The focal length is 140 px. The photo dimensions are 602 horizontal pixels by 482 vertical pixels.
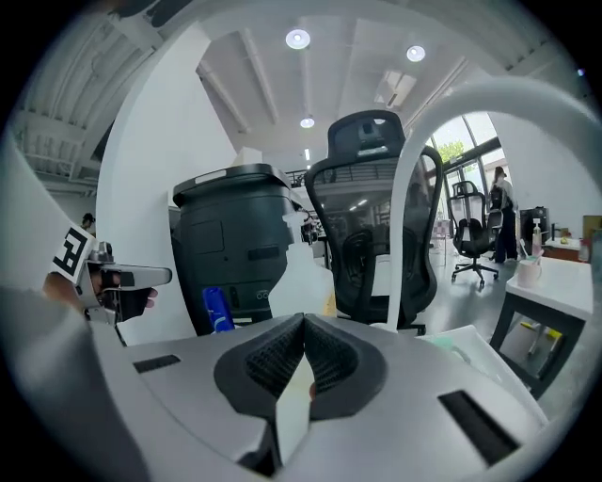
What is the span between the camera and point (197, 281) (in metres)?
0.503

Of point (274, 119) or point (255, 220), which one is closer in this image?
point (255, 220)

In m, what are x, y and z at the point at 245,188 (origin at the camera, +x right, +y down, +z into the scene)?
(-0.218, -0.201, 0.493)

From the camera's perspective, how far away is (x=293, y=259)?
0.179 m

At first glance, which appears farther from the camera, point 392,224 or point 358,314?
point 358,314

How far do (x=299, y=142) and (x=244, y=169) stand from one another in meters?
6.054

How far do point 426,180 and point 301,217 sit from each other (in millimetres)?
509

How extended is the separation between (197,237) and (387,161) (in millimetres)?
758

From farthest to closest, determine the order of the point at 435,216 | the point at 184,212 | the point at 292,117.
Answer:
the point at 292,117 > the point at 184,212 > the point at 435,216

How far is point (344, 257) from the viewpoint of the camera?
1.984ft

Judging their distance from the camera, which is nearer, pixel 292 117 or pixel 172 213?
pixel 172 213

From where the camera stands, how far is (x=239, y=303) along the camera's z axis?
1.681 ft

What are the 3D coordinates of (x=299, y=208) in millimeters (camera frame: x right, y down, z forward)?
(-22, -161, 664)

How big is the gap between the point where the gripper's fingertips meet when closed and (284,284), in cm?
6.6

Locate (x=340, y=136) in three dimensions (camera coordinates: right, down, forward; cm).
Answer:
(13.5, -40.0, 45.5)

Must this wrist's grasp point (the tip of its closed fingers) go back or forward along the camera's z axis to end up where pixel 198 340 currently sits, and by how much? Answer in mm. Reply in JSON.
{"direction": "back", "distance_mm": 51}

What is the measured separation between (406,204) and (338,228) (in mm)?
275

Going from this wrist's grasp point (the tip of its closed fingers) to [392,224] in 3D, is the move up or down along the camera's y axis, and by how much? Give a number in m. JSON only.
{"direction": "up", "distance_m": 0.074}

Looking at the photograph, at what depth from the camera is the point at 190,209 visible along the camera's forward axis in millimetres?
494

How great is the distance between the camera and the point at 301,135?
4.975m

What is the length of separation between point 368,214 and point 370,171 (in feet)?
0.507

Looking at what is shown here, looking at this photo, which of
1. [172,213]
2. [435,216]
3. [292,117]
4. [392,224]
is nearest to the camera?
[392,224]

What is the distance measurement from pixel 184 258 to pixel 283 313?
592mm

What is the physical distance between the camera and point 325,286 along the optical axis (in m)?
0.179

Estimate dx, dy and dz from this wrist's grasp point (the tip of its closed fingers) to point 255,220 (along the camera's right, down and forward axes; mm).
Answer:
(-173, -133, 399)

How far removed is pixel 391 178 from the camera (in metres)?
0.420

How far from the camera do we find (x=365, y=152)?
389 millimetres
